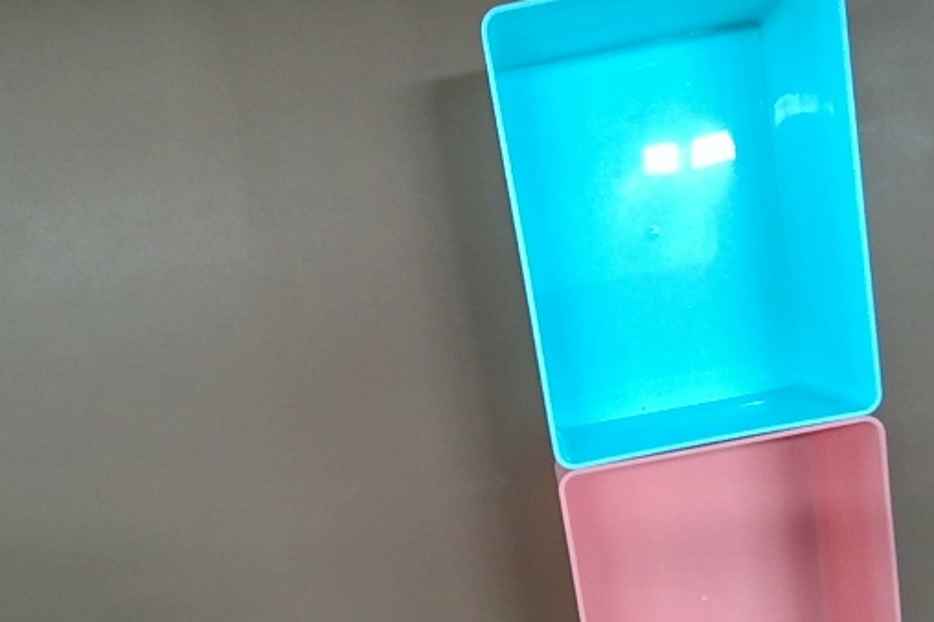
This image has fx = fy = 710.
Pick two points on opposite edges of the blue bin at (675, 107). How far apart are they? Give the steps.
Actual size ≈ 25.1 cm
Edges: (518, 237), (859, 179)
Apparent size = √((859 − 518)² + (237 − 179)²) = 346 px
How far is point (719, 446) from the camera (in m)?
0.517
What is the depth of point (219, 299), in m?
0.596
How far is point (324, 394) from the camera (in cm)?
60.9
